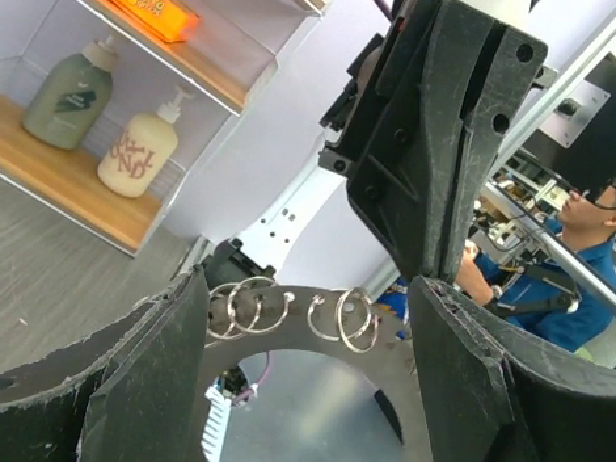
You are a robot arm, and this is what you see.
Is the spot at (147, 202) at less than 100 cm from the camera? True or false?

true

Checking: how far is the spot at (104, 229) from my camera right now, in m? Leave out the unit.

0.69

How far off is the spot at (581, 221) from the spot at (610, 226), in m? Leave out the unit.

0.07

